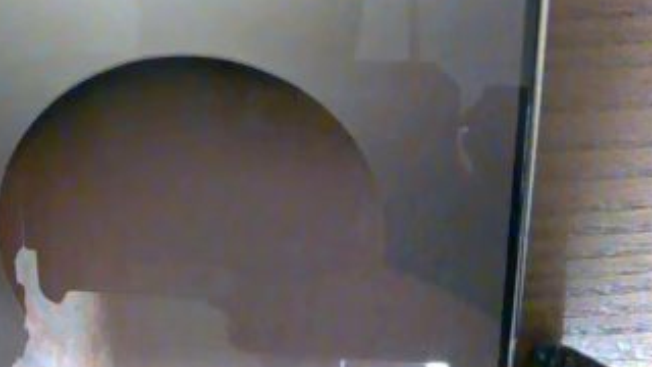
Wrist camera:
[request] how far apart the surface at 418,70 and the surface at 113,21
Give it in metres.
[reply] 0.034 metres
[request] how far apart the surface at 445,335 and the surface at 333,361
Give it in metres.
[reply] 0.015 metres
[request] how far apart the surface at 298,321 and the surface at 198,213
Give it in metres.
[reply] 0.021 metres
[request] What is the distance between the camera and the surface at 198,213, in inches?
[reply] 3.2 inches
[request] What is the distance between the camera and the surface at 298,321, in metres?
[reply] 0.089 metres
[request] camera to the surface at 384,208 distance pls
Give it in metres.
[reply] 0.082 metres
